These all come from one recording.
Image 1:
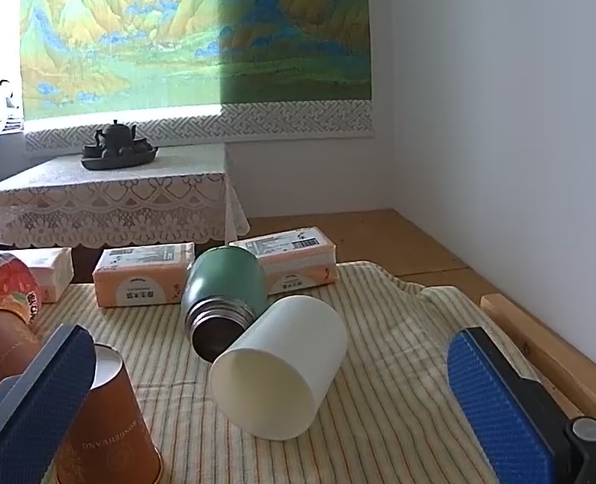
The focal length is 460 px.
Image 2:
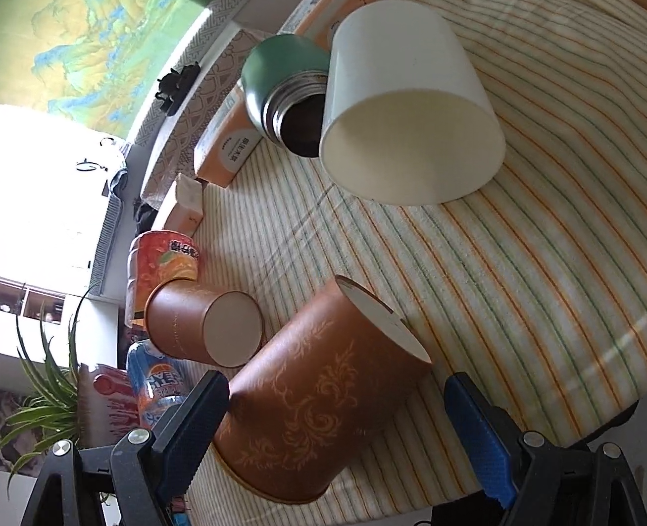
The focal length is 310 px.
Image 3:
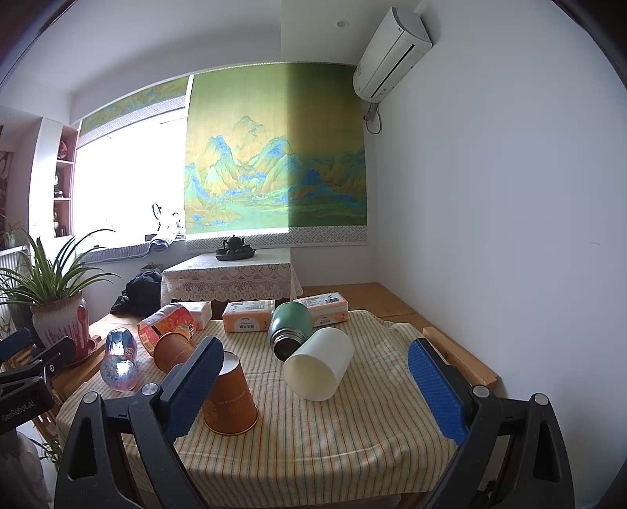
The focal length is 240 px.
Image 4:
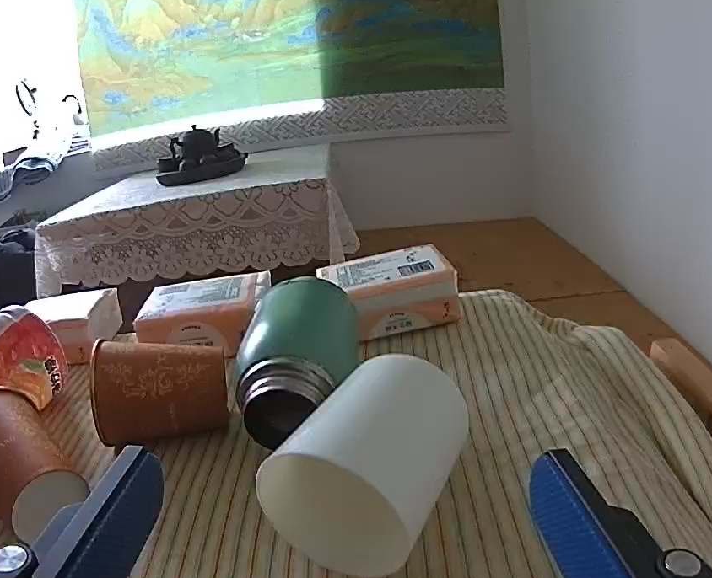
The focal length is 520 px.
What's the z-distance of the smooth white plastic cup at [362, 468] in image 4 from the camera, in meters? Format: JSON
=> {"result_m": 0.19}
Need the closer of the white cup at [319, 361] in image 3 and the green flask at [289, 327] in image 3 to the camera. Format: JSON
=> {"result": "white cup"}
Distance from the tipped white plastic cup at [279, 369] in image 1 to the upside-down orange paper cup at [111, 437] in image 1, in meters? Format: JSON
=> {"result_m": 0.11}
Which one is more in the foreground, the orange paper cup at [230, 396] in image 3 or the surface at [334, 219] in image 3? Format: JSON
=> {"result": "orange paper cup at [230, 396] in image 3"}
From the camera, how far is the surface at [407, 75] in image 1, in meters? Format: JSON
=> {"result_m": 1.69}
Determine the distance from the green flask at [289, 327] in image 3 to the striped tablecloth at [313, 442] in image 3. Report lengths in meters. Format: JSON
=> {"result_m": 0.19}
